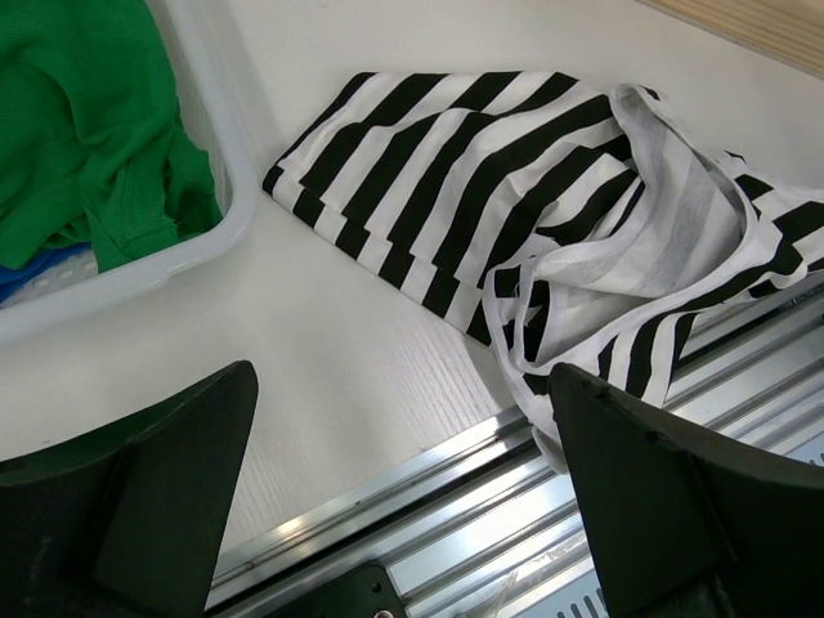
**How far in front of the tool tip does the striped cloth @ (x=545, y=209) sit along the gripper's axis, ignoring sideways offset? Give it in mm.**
Approximately 195 mm.

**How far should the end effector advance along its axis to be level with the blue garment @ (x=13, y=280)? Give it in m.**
Still 0.142 m.

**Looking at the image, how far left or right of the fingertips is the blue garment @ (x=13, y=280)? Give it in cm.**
I'd say 25.9 cm to the left.

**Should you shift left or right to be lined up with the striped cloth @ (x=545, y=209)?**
Right!

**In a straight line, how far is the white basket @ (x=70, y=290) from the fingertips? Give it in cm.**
The gap is 19.8 cm.

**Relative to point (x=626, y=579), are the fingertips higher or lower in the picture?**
The fingertips are higher in the picture.

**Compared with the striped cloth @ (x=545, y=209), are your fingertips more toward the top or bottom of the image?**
The fingertips are closer to the bottom edge than the striped cloth @ (x=545, y=209).

